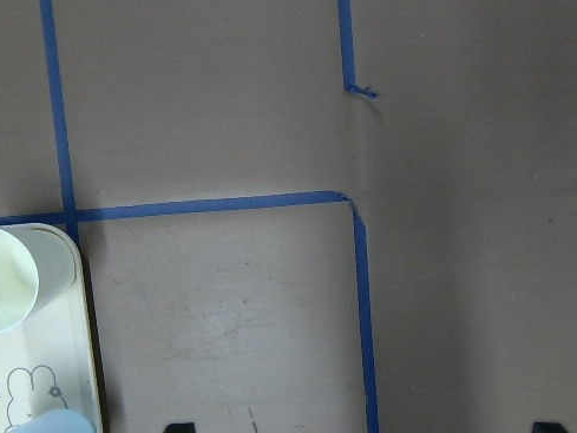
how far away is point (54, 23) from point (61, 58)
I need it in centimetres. about 2.8 cm
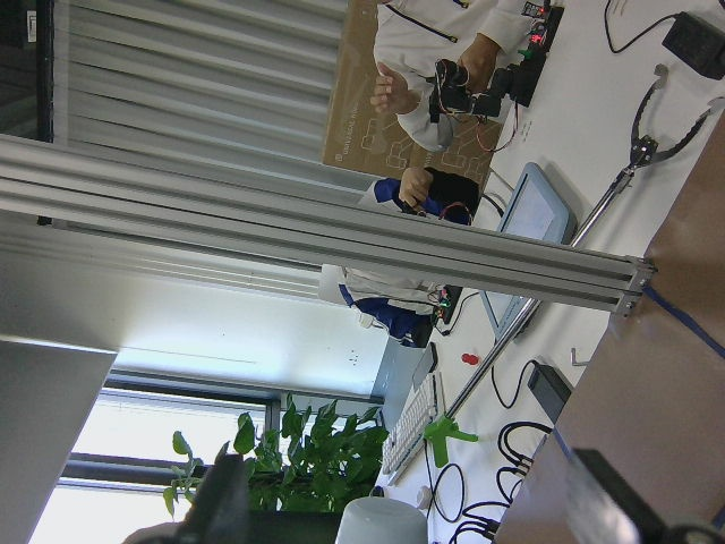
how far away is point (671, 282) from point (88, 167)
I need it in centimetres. about 59.1 cm
